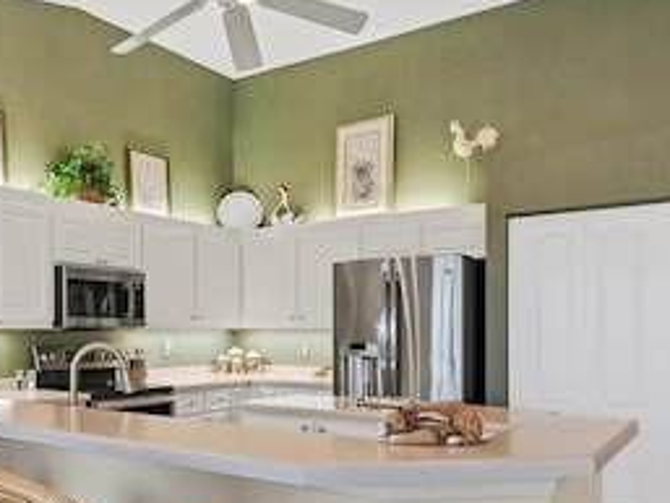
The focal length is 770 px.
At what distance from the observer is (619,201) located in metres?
4.93

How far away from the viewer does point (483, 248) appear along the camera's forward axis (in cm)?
548

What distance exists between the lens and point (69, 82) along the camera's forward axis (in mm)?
5428

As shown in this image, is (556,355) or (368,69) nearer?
(556,355)

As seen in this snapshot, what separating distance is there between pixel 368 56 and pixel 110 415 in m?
4.93

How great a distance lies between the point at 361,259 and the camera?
5616 millimetres

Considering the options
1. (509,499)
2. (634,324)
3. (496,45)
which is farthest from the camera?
(496,45)

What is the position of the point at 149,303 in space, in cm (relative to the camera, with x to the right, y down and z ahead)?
(-137, 39, 550)

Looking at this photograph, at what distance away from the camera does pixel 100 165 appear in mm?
5221

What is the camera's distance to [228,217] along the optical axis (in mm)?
6596

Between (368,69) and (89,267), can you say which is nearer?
(89,267)

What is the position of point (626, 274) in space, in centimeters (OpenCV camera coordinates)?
(169, 17, 492)

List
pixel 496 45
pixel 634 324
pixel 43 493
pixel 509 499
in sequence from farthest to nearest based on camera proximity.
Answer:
pixel 496 45 → pixel 634 324 → pixel 509 499 → pixel 43 493

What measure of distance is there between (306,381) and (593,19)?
310 cm

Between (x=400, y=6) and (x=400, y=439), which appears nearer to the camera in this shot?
(x=400, y=439)

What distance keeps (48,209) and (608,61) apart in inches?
147

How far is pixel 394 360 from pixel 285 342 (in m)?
1.69

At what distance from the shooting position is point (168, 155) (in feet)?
20.7

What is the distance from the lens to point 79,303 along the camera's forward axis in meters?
4.77

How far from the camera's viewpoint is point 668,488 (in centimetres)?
467

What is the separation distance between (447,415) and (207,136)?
5379 mm

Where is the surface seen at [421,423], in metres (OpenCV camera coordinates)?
(0.18, 0.39, 1.72)

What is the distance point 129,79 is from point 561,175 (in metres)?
3.22
